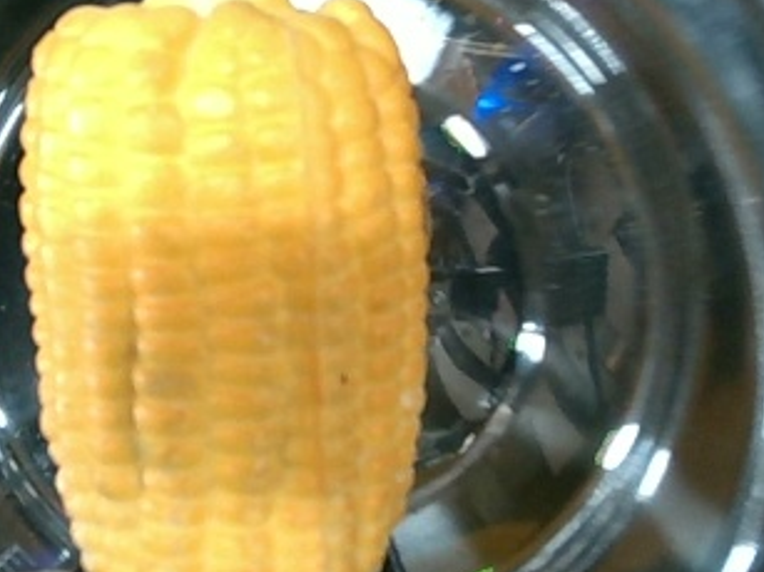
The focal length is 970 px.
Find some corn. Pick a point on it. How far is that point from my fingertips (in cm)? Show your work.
Where the fingertips would meet: at (259, 540), depth ≈ 16.4 cm
Corn: at (225, 197), depth ≈ 10.0 cm
Forward = object depth − fingertip depth = 10.0 − 16.4 = -6.4 cm
Right of the fingertips ≈ 0.1 cm
Down from the fingertips ≈ -5.9 cm
Total distance = √(forward² + right² + down²) = √((-6.4)² + 0.1² + (-5.9)²) = 8.7 cm
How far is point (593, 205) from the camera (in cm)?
23.2
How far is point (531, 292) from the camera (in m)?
0.246
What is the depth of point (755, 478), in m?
0.180
